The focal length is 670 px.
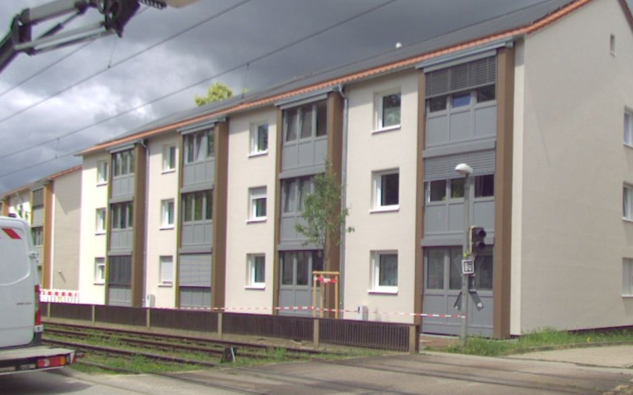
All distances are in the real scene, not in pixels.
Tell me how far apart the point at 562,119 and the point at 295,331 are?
33.9 ft

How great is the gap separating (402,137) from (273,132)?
22.5 ft

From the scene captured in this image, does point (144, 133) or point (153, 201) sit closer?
point (153, 201)

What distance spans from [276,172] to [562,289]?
1143cm

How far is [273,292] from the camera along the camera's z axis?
85.3 feet

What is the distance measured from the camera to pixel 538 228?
18673mm

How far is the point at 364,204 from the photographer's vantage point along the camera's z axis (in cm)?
2275

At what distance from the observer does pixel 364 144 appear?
2308 centimetres

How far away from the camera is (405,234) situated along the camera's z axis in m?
21.2

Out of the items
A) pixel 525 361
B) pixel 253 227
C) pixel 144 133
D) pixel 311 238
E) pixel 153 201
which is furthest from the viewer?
pixel 144 133

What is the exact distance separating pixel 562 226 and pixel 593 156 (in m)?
3.08

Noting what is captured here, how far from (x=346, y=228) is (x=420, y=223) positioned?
375 centimetres

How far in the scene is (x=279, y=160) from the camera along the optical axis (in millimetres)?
25561

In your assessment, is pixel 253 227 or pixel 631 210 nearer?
pixel 631 210

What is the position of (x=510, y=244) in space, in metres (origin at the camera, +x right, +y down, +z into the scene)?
(5.39, 1.25, 18.17)

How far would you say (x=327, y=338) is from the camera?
1538 centimetres

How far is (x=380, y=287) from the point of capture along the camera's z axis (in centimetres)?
2219

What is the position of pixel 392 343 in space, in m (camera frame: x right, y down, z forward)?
(1.60, 2.98, 13.86)

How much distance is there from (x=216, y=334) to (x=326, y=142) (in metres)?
8.35

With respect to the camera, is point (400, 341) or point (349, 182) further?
point (349, 182)

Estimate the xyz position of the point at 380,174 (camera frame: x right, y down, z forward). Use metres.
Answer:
(2.18, -0.76, 22.70)

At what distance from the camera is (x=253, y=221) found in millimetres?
27276

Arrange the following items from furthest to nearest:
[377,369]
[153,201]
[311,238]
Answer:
[153,201] → [311,238] → [377,369]
